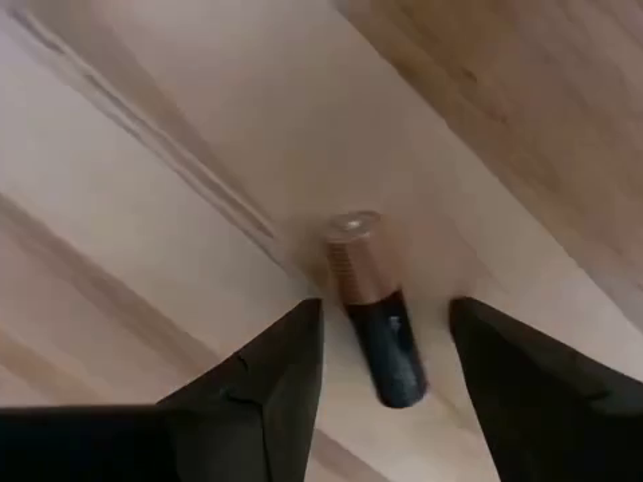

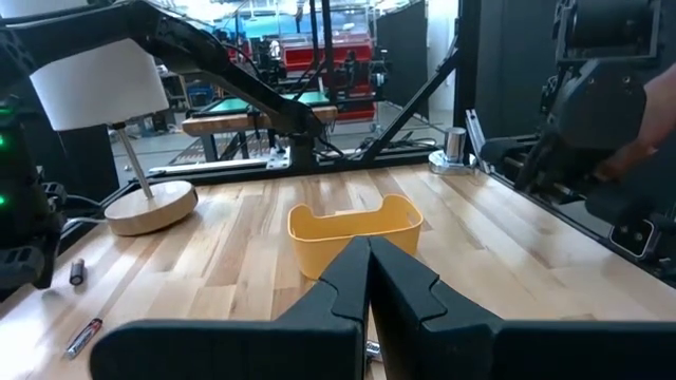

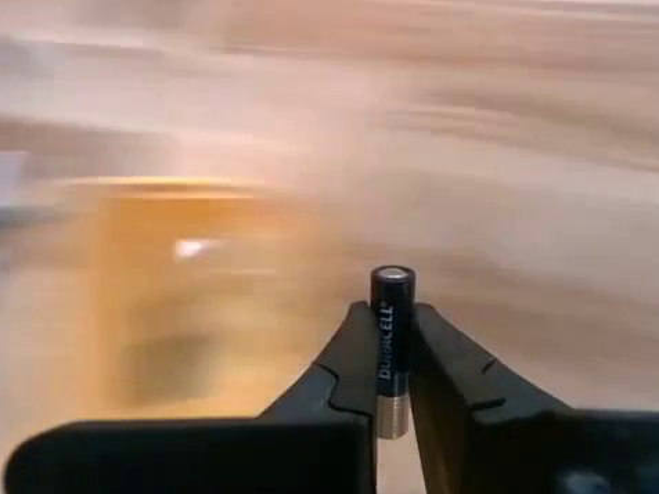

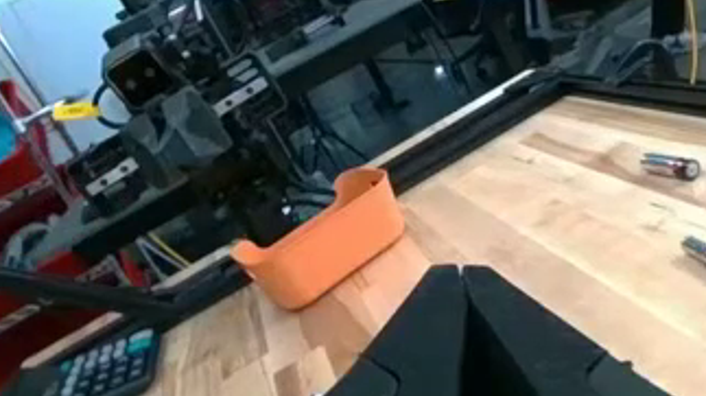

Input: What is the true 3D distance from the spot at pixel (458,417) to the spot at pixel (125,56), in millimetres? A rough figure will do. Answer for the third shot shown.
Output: 271 millimetres
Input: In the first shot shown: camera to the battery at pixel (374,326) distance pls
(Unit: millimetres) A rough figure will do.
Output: 105 millimetres
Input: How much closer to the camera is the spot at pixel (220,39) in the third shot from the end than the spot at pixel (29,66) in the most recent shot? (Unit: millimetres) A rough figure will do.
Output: 2478 millimetres
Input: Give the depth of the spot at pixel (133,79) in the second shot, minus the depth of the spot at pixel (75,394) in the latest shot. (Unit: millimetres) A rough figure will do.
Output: -186 millimetres
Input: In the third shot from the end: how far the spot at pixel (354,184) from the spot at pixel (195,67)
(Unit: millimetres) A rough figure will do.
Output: 342 millimetres
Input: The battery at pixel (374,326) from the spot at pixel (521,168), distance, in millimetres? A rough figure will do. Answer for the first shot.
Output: 49 millimetres
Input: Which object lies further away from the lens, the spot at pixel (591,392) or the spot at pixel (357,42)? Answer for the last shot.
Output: the spot at pixel (357,42)
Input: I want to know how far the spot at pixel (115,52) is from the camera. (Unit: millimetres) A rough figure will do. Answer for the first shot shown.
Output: 93 millimetres
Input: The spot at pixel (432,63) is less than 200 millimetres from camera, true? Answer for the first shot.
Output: yep
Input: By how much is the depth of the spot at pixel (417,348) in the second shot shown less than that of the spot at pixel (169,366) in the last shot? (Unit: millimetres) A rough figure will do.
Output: 609 millimetres
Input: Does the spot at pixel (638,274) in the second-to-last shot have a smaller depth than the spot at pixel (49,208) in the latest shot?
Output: yep
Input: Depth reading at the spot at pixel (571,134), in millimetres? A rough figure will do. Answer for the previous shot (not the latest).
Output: 185 millimetres
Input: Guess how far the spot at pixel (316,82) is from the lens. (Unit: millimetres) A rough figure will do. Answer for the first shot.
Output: 89 millimetres
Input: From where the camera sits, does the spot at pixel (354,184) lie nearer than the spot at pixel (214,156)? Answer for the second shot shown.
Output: yep
